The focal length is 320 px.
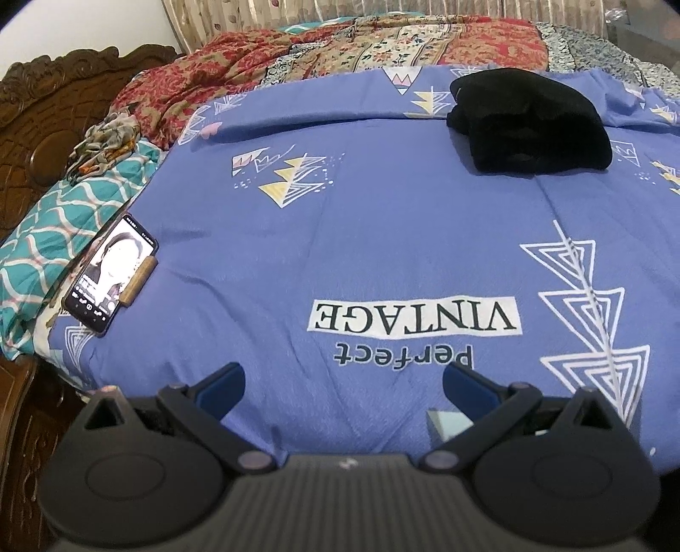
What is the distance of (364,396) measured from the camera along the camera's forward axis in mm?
203

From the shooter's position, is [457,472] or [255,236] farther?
[255,236]

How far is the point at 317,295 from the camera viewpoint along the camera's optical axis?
274 mm

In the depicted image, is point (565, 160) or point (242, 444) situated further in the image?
point (565, 160)

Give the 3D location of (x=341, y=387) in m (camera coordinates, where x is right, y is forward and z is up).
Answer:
(-0.005, 0.211, -0.065)

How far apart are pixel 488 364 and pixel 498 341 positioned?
0.020 m

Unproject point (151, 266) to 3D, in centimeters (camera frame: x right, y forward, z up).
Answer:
(-26.7, 37.0, 3.5)

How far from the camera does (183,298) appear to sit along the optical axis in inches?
12.12

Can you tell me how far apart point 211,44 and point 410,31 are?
2.552 ft

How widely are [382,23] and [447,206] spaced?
0.922 m

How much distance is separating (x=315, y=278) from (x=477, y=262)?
14.4 centimetres

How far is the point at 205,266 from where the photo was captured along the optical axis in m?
0.331

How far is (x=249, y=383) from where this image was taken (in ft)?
0.750

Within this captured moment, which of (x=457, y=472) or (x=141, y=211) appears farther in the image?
(x=141, y=211)

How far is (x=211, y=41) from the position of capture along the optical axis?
2.891 ft

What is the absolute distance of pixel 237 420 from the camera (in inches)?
8.65

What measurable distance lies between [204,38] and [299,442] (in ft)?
5.484

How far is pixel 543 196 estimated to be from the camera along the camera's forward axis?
0.295 meters

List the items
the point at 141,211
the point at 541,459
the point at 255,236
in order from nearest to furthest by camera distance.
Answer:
1. the point at 541,459
2. the point at 255,236
3. the point at 141,211

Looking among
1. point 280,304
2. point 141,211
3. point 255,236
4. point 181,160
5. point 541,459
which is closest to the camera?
point 541,459

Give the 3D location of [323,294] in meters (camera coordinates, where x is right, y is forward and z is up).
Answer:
(-0.022, 0.274, -0.001)

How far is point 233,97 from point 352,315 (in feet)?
2.374

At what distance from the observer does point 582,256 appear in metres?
0.231
